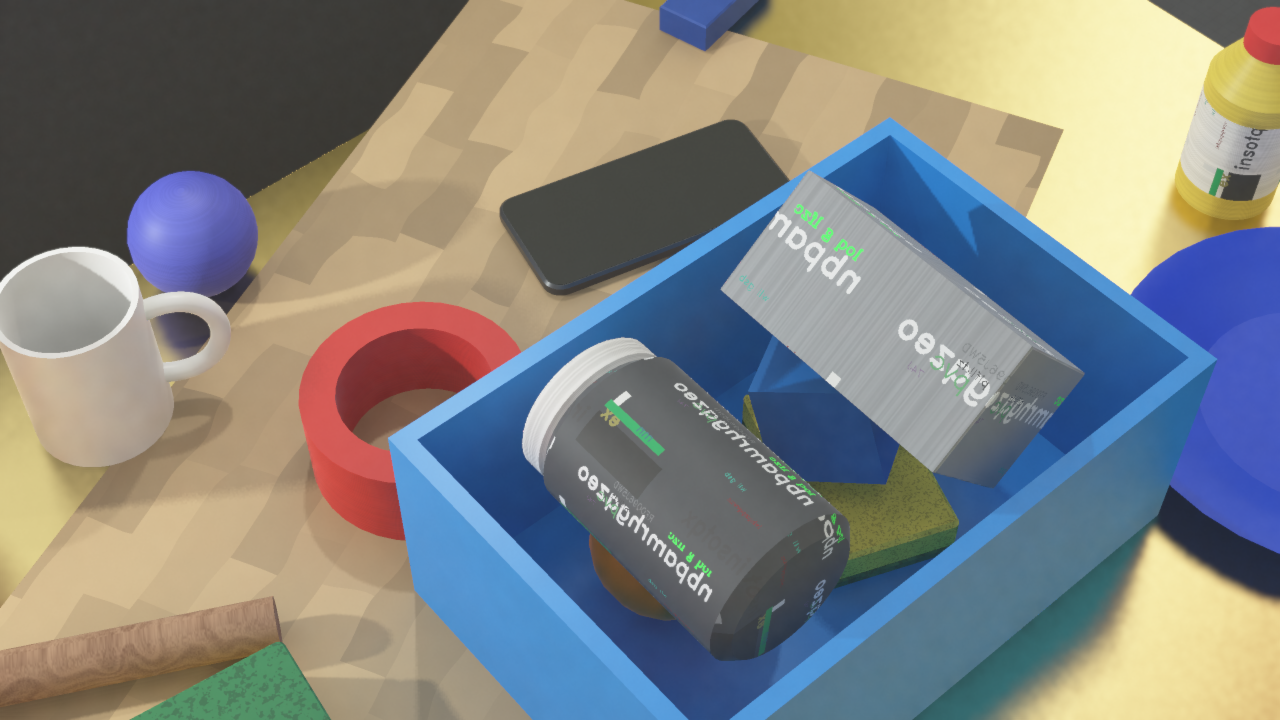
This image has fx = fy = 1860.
Q1. need distance the phone at (639,206) to the box at (901,334)
Reply in plain English.
A1. The straight-line distance between the phone at (639,206) and the box at (901,334) is 28.4 cm.

Q2. i need the depth for the spot at pixel (781,556)
Reply in plain English.
A2. As far as I can tell, the spot at pixel (781,556) is 71.1 cm from the camera.

Q3. I'm trying to figure out if the ball at (192,234) or the box at (901,334) is closer to the camera. Which? Reply in plain English.
A3. Checking the ball at (192,234) against the box at (901,334), the one with less depth is the box.

Q4. Is the mug at (103,378) more distant from the camera than 50 cm? (yes/no)
A4. yes

Q5. Quick sanity check: the phone at (639,206) more than 50 cm out from the camera? (yes/no)
A5. yes

Q6. Distance of the spot at pixel (11,73) from camera < 61 cm? (yes/no)
A6. no

Q7. How far off is the spot at pixel (725,710) from whoever took this picture? Reply in plain English.
A7. The spot at pixel (725,710) appears at a camera distance of 83.2 cm.

Q8. the depth at the spot at pixel (831,600)? Reply in plain English.
A8. The distance from the camera to the spot at pixel (831,600) is 86.9 cm.

